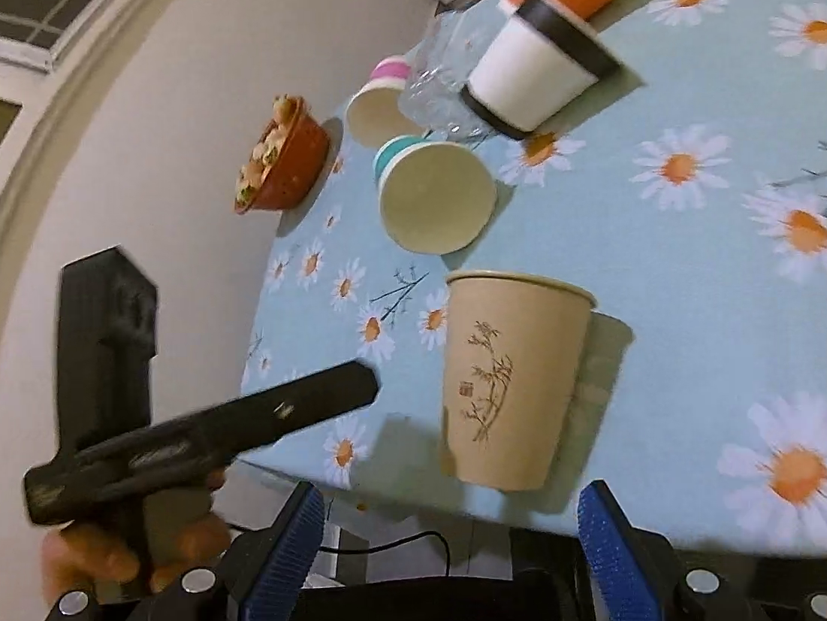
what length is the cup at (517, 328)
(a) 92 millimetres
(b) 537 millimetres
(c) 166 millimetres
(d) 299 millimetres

(a)

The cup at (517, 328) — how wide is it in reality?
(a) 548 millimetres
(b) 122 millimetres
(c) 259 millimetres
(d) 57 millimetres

(d)

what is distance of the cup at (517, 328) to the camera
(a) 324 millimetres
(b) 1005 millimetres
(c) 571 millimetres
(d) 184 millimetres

(d)

